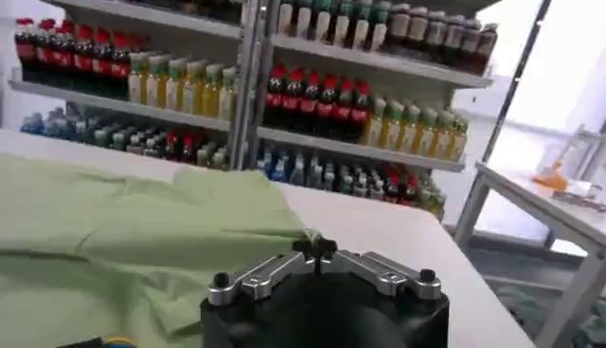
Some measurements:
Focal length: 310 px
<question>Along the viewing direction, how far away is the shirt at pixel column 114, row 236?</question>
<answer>0.33 meters.</answer>
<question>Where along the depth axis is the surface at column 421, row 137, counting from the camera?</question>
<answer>1.30 meters.</answer>
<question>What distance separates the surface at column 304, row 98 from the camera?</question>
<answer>1.27 meters.</answer>
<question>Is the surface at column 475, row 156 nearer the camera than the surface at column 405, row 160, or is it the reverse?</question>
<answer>The surface at column 405, row 160.</answer>
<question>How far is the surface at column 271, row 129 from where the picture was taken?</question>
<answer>1.27 meters.</answer>
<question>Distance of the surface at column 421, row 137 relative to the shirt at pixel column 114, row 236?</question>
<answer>1.20 meters.</answer>
